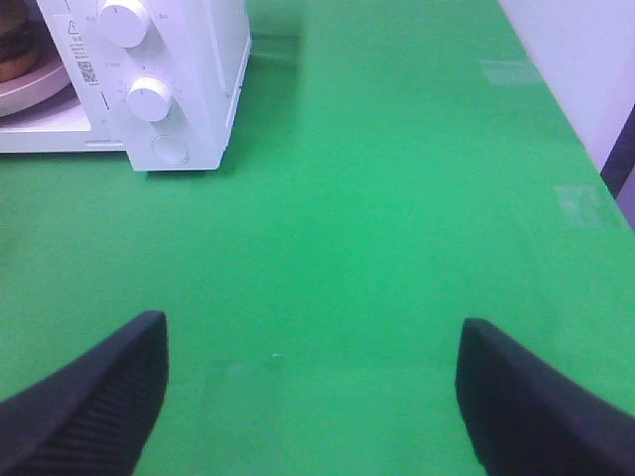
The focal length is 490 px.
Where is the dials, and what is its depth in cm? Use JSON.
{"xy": [150, 97], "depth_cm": 44.1}
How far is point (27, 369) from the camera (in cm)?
38.7
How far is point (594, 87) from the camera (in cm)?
54.3
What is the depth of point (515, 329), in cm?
39.4
